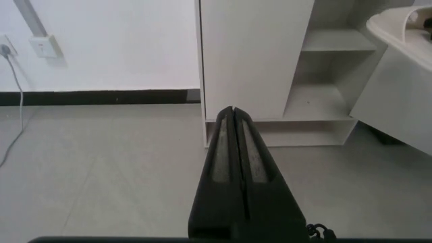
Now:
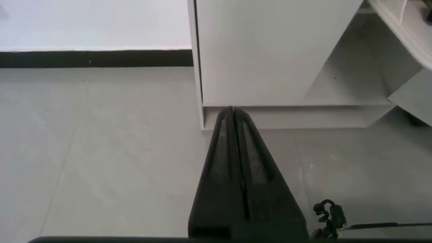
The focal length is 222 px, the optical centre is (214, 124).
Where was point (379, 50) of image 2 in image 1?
[339, 82]
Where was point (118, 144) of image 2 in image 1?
[136, 158]
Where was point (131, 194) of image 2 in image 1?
[145, 196]
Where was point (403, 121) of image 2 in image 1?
[374, 141]
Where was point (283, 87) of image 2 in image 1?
[265, 103]
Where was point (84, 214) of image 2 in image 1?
[104, 211]
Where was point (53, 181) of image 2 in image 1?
[80, 186]
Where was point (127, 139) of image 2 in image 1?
[143, 154]
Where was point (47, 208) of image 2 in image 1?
[73, 207]
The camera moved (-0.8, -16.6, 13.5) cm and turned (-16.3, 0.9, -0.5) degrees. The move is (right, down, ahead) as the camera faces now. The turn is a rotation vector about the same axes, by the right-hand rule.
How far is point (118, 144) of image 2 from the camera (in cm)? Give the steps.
In image 1: (136, 158)
Lens distortion: small
With the camera's turn undone = (136, 158) rotated by (16.3, -0.9, 0.5) degrees = (132, 94)
Disparity in y = 94 − 144 = -50 px
Pixels from centre = 94 − 124 = -30 px
Depth = (focal length × move down − pixels from centre × move ahead) ÷ disparity = (222 × (-16.6) − (-30) × 13.5) ÷ (-50) = (-3685.2 − (-405)) ÷ (-50) = -3280.2 ÷ (-50) = 65.6 cm
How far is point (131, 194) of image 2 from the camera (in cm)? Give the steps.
In image 1: (145, 196)
Lens distortion: small
With the camera's turn undone = (145, 196) rotated by (16.3, -0.9, 0.5) degrees = (144, 130)
Disparity in y = 130 − 194 = -64 px
Pixels from centre = 130 − 124 = 6 px
Depth = (focal length × move down − pixels from centre × move ahead) ÷ disparity = (222 × (-16.6) − 6 × 13.5) ÷ (-64) = (-3685.2 − 81) ÷ (-64) = -3766.2 ÷ (-64) = 58.8 cm
